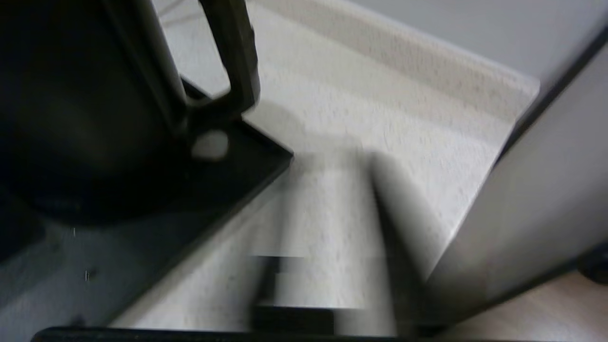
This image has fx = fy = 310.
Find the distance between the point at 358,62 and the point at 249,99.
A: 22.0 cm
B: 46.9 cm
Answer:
A: 22.0 cm
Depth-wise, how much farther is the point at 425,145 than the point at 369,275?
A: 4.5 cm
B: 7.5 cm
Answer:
B: 7.5 cm
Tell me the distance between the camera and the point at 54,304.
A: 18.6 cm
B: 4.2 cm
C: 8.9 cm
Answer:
A: 18.6 cm
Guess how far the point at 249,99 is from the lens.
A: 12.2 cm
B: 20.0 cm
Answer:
B: 20.0 cm
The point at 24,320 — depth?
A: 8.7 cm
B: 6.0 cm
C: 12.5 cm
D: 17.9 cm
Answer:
D: 17.9 cm
